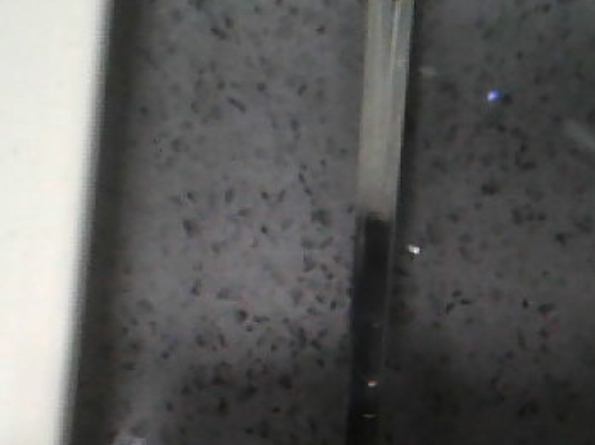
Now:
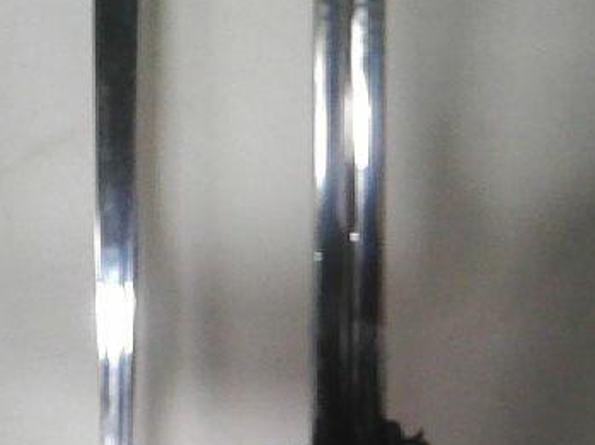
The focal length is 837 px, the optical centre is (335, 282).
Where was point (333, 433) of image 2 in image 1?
moved
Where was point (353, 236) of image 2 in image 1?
out of view
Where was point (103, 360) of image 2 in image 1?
out of view
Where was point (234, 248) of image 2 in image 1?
out of view
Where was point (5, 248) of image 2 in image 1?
out of view
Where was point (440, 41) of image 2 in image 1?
out of view
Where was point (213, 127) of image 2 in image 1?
out of view
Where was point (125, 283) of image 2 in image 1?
out of view
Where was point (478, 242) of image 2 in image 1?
out of view
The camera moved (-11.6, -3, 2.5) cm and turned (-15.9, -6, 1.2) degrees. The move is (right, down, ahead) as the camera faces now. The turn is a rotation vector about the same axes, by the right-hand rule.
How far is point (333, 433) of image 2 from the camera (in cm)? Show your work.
In image 1: it moved, so can't triangulate
Depth ≈ 10.9 cm
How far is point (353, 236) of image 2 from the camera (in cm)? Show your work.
In image 1: out of view, so can't triangulate
Depth ≈ 10.6 cm
